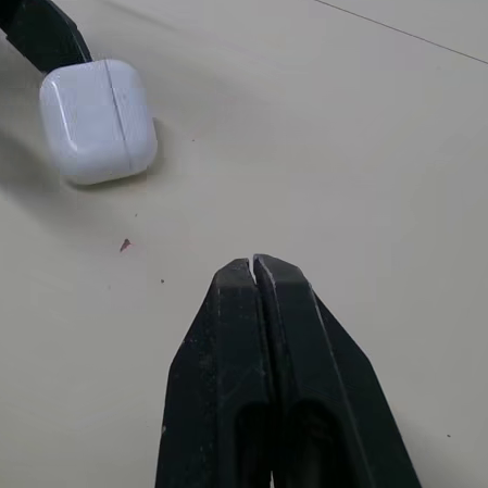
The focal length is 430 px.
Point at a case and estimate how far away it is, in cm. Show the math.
Location: (98, 122)
Edges: (83, 63), (112, 179)
Span in the image = sqrt((112 - 83)^2 + (179 - 63)^2) = 120 px
Actual span ≈ 5.3 cm
Distance from the camera = focal length * actual span / span in the image = 430 * 5.3 / 120 = 19.0 cm
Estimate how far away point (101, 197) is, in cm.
18.9
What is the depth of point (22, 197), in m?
0.188
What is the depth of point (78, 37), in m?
0.204
